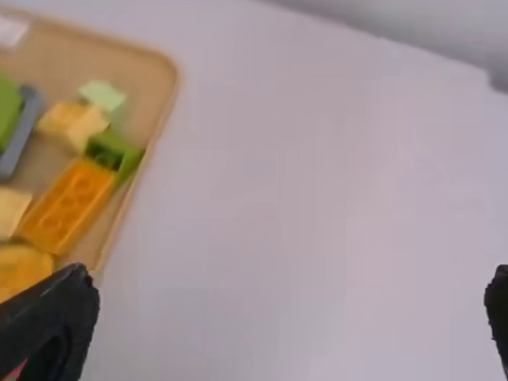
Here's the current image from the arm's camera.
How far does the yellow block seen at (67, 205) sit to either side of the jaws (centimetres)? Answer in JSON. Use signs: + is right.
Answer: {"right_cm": -15.0}
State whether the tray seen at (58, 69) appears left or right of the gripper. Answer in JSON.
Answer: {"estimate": "left"}
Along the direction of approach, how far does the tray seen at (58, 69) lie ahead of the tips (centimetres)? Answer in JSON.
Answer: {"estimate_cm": 28.3}
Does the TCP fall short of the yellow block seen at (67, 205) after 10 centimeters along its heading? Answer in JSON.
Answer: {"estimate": true}
